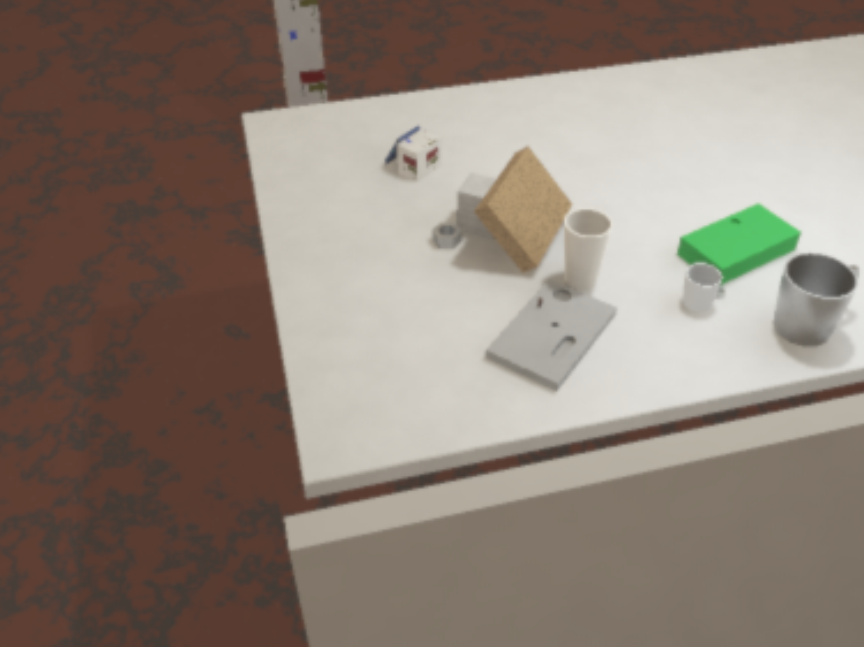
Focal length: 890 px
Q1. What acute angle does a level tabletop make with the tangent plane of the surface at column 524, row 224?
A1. 48 deg.

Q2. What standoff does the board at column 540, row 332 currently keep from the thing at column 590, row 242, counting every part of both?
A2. 1.4 cm.

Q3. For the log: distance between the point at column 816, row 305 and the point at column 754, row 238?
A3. 19.9 cm.

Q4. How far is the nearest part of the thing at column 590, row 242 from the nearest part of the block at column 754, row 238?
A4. 13.2 cm.

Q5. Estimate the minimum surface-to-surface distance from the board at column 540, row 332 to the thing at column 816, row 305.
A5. 20.8 cm.

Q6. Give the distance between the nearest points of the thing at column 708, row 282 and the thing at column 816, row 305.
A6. 7.3 cm.

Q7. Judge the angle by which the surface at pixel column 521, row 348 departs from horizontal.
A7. 0 deg.

